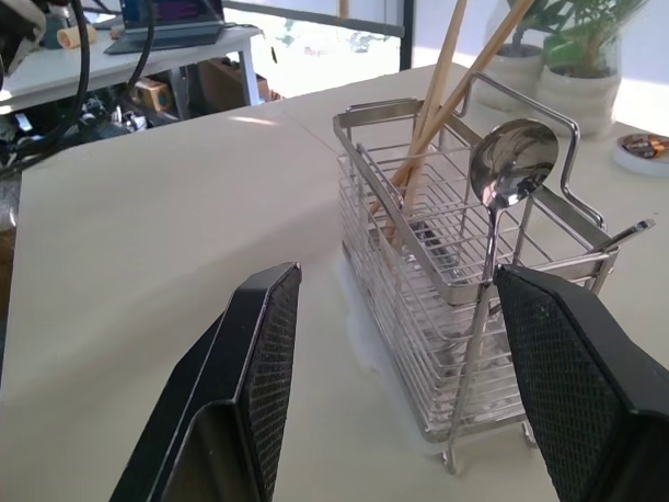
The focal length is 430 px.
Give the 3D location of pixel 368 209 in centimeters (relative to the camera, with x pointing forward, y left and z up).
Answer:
(30.1, -2.4, 2.8)

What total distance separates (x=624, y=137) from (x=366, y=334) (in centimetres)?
47.2

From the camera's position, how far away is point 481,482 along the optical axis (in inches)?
9.65

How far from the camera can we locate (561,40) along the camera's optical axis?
0.570m

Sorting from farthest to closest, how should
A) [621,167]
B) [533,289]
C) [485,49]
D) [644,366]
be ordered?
[621,167]
[485,49]
[533,289]
[644,366]

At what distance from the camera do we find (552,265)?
19.3 centimetres

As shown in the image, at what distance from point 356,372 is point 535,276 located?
0.780ft

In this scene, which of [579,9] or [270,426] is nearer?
[270,426]

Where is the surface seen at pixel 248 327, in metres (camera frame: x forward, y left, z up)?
(0.070, 0.014, -0.012)

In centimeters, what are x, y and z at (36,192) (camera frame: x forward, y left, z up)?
(54.6, 38.2, 7.5)

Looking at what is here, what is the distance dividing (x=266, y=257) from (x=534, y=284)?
0.352m

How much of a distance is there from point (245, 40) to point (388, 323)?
3.959 feet

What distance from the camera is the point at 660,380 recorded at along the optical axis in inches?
2.36

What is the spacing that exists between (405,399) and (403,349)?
0.108 ft

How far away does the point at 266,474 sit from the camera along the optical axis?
68 millimetres

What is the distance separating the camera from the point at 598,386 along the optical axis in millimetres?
62

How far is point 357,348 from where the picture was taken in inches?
12.85

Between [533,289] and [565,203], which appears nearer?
[533,289]

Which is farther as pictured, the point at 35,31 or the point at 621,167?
the point at 621,167

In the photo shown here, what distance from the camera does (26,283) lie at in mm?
410

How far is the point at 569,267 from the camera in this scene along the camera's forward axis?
0.641 ft

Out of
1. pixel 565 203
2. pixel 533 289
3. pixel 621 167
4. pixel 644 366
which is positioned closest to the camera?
pixel 644 366

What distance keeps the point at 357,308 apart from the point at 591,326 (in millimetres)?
293
